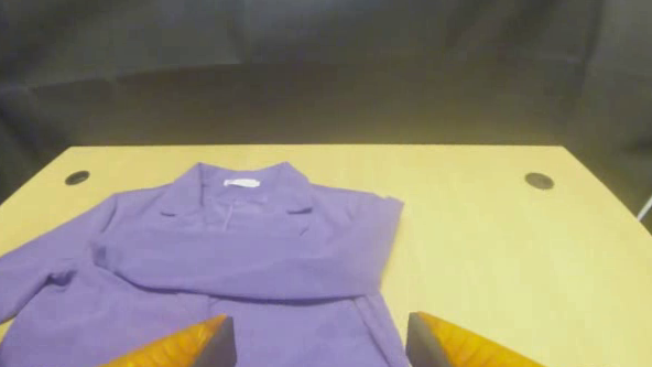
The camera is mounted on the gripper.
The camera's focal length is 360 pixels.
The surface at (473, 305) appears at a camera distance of 327 mm.
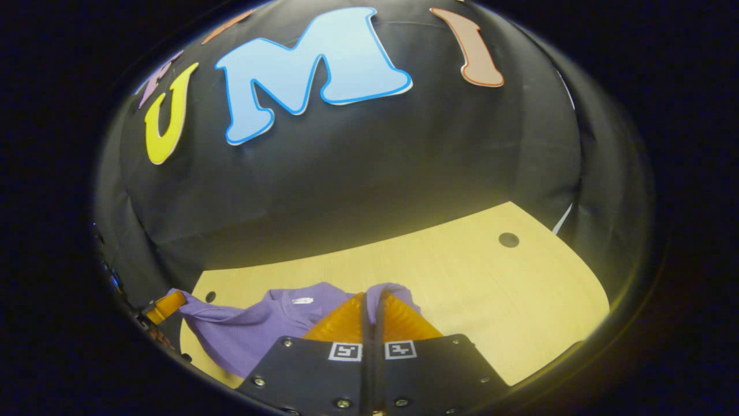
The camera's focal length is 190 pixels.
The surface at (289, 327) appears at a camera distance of 263 mm.
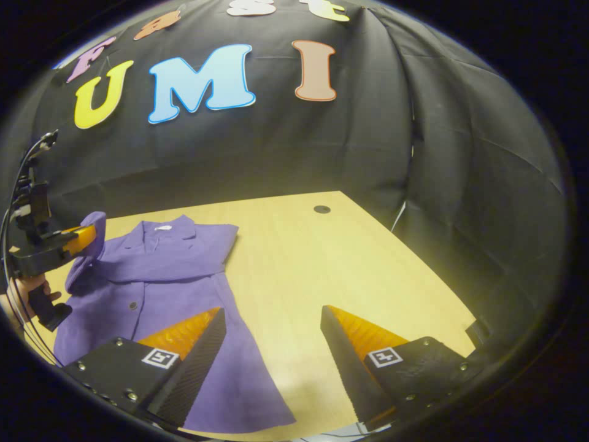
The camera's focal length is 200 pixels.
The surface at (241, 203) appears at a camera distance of 660 mm.
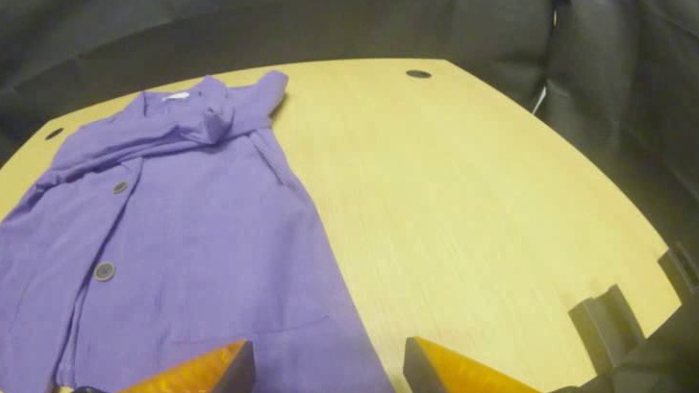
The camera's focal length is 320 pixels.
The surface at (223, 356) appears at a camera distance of 113 mm.
